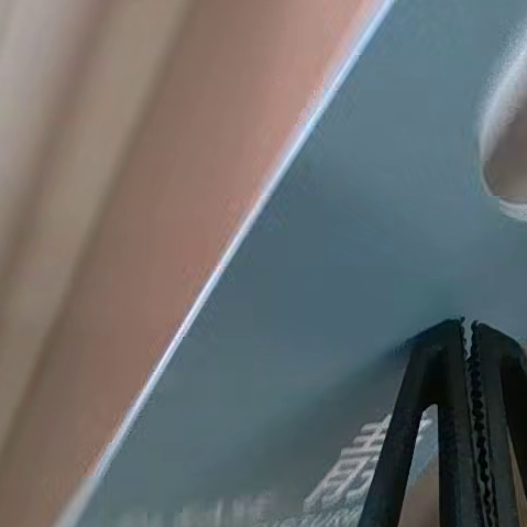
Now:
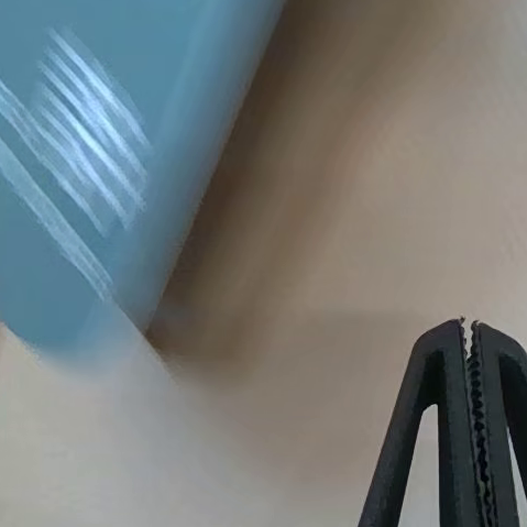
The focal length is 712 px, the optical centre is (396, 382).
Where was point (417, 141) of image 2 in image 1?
out of view
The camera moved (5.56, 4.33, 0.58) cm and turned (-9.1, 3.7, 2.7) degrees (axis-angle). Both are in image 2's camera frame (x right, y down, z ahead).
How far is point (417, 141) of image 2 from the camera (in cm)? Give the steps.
Same point in image 1: out of view, so can't triangulate
Estimated depth ~ 15.2 cm
